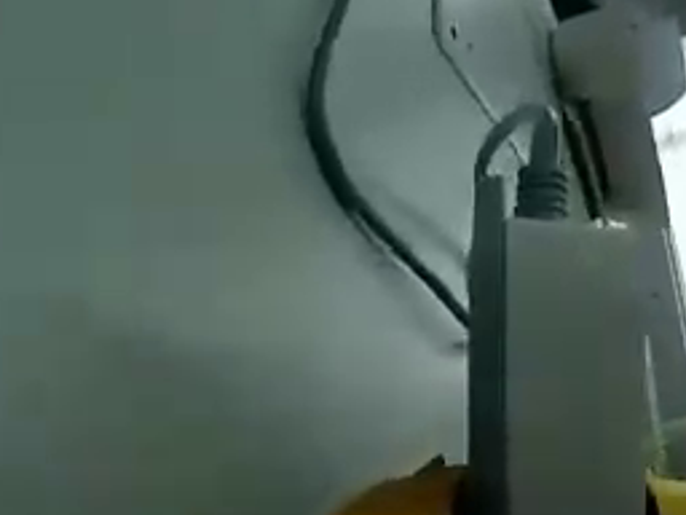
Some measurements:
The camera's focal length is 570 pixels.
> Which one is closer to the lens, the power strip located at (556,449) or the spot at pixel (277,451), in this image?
the power strip located at (556,449)
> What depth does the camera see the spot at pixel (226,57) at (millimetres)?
175 millimetres
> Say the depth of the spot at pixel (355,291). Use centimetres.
22.2 centimetres
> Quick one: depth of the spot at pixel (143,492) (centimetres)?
12.0 centimetres
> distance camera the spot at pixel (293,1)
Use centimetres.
21.2 centimetres
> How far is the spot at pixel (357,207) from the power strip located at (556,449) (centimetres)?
15.7 centimetres
